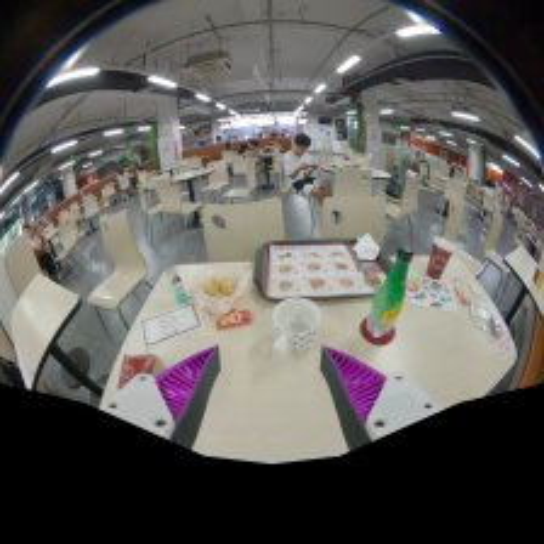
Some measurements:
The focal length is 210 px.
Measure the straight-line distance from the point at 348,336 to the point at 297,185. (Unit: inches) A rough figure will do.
I'd say 91 inches.
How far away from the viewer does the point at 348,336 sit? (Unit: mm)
Its depth is about 432 millimeters.
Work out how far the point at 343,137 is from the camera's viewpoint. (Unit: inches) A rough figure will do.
About 250 inches from the camera.
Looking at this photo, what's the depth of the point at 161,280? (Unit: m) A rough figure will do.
I'd estimate 0.64 meters.
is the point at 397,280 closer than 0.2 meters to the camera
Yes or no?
no
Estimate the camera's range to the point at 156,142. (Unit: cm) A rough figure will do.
Roughly 525 centimeters from the viewpoint.
